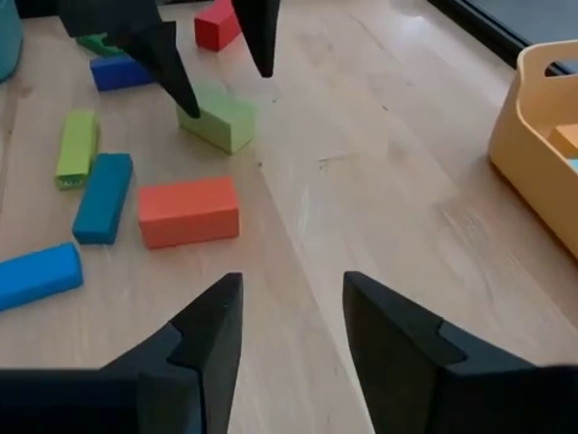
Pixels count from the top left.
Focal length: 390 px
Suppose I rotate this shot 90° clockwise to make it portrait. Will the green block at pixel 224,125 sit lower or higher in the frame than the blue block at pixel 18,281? lower
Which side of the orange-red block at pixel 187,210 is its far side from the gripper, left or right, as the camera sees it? left
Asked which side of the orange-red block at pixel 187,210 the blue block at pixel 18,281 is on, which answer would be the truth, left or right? left
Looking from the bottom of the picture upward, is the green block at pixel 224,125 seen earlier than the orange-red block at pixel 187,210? no
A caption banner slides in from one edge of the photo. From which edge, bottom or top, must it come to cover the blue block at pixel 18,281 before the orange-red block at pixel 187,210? bottom
